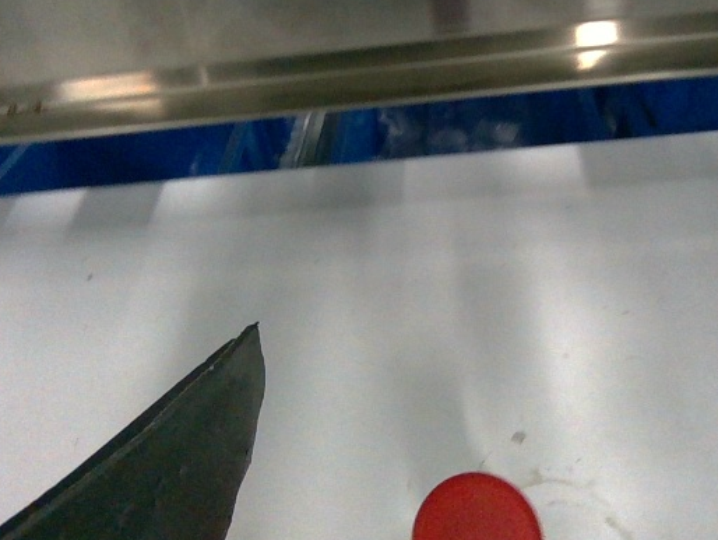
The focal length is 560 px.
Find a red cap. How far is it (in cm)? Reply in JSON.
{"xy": [478, 518], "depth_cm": 16.6}
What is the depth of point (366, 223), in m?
0.332
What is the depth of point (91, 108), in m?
0.276
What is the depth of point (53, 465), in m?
0.264
